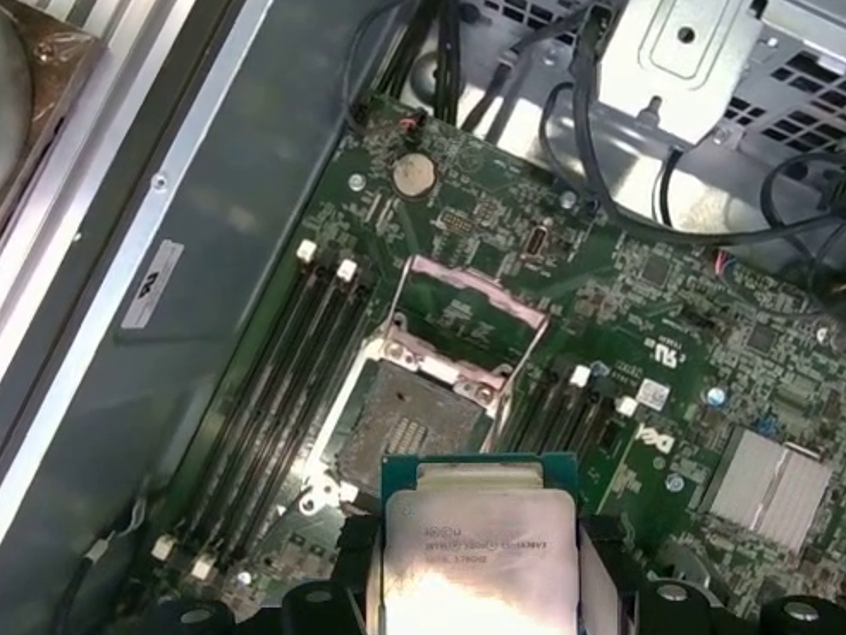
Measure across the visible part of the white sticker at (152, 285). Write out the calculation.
Real size ~ 3.1 cm
Edge pixels: (131, 330), (173, 243)
Size in the image = sqrt((173 - 131)**2 + (330 - 243)**2) = 97 px
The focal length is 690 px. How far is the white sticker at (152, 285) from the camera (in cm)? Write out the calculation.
Depth = focal length * real size / size in the image = 690 * 3.1 / 97 = 22.1 cm
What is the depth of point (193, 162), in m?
0.18
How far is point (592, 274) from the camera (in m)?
0.32
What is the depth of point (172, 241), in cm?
21.2
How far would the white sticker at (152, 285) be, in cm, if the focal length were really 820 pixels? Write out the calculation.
Depth = focal length * real size / size in the image = 820 * 3.1 / 97 = 26.2 cm
